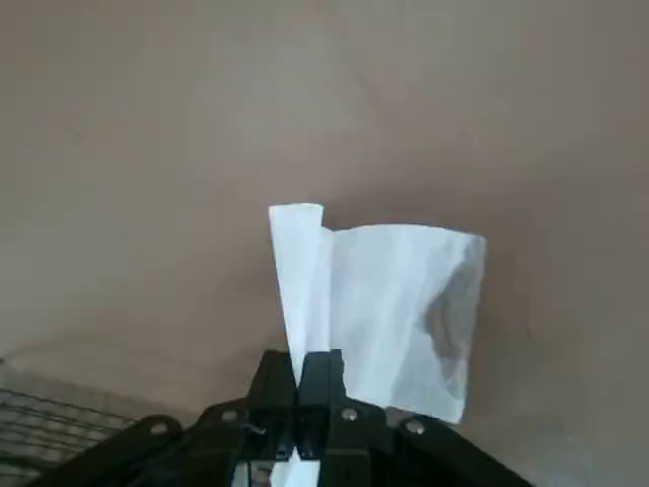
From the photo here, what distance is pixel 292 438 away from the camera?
0.367ft

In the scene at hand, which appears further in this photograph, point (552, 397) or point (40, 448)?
point (40, 448)

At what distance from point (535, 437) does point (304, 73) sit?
0.800 ft

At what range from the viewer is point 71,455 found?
0.260 metres

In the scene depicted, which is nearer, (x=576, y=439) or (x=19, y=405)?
(x=576, y=439)

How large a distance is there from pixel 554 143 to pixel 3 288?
0.323 metres

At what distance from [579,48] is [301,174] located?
147mm

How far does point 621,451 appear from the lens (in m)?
0.228

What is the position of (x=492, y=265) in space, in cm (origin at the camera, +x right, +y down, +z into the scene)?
(8.9, 0.9, 21.0)

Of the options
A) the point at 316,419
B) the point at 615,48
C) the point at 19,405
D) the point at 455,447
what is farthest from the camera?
the point at 19,405

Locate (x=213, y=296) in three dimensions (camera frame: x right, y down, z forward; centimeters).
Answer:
(-6.6, 2.8, 22.7)

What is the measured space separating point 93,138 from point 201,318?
11.6 cm

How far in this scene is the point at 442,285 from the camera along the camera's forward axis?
8.47 inches

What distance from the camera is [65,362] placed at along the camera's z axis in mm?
245

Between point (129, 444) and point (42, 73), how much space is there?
0.212 meters

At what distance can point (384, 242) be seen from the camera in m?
0.210

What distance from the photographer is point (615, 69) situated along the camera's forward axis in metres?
0.186

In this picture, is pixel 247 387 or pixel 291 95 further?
pixel 247 387

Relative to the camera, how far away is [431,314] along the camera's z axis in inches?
8.64

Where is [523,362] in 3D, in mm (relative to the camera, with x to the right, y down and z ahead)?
(111, 65, 221)

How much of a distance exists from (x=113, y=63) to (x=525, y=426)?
1.006ft

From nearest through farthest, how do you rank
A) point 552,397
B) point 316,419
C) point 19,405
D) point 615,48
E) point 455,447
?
1. point 455,447
2. point 316,419
3. point 615,48
4. point 552,397
5. point 19,405

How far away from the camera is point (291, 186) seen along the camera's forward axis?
21.0 centimetres
